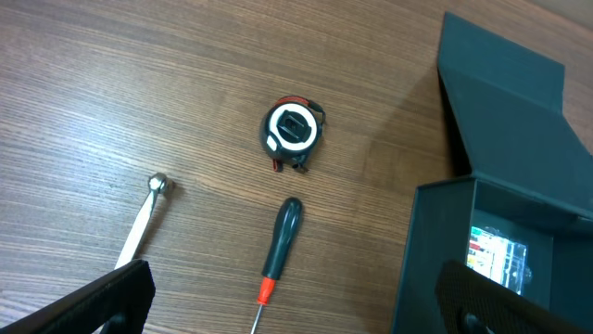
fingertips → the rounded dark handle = 183 mm
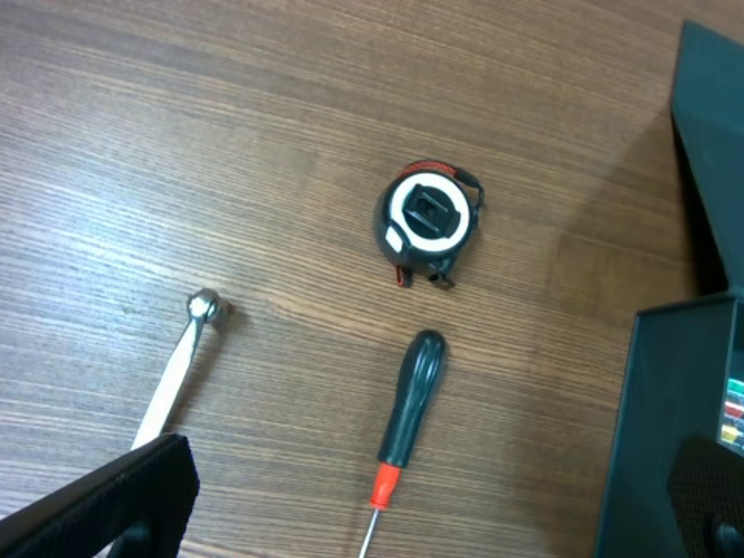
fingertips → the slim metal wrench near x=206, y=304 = 187 mm
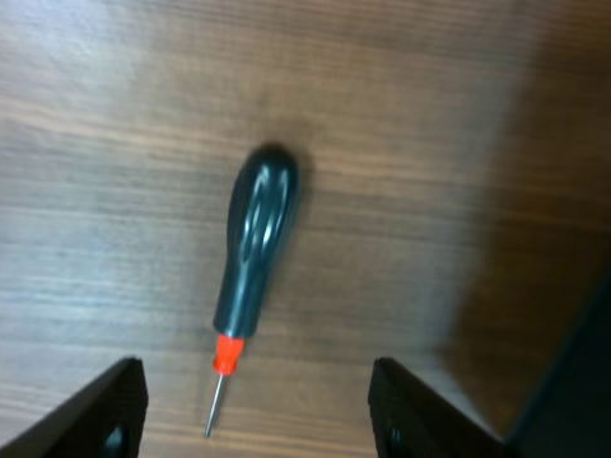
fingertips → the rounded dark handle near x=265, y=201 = 59 mm
